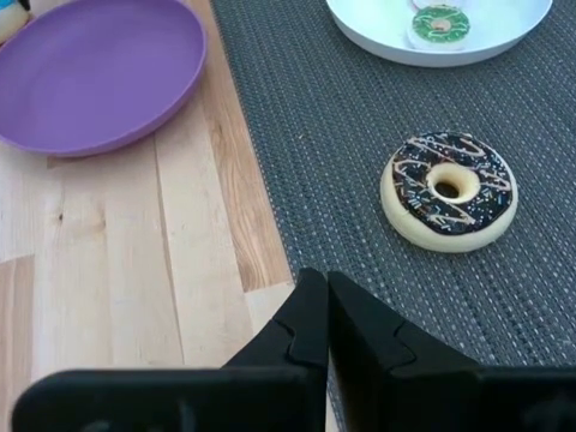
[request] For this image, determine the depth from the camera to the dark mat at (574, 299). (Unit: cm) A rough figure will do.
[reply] 23
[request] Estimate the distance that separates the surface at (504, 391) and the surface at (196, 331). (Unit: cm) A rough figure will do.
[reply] 22
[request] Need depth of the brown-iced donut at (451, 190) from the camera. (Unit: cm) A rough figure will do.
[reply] 25
